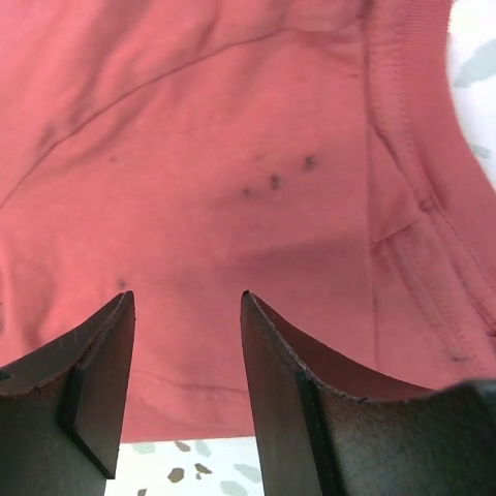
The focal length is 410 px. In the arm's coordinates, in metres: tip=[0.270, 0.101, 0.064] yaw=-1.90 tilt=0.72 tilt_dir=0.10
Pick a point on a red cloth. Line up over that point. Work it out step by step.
Red cloth: at (59, 154)
Where the gripper would land: (224, 268)
Gap right in the picture ≈ -0.086 m
Gap up in the picture ≈ 0.053 m
Picture right, in the arm's axes = (cos(yaw), sin(yaw)) = (cos(-1.90), sin(-1.90)) = (-0.323, -0.946)
Picture up, in the arm's axes = (-sin(yaw), cos(yaw)) = (0.946, -0.323)
Move = gap right × picture right + gap up × picture up = -0.086 × (-0.323, -0.946) + 0.053 × (0.946, -0.323) = (0.078, 0.064) m
New position = tip + move = (0.270, 0.101) + (0.078, 0.064) = (0.348, 0.165) m
Length of the move = √(0.078² + 0.064²) = 0.101 m
Already lined up (within 0.02 m)? 0.101 ≥ 0.02, so no
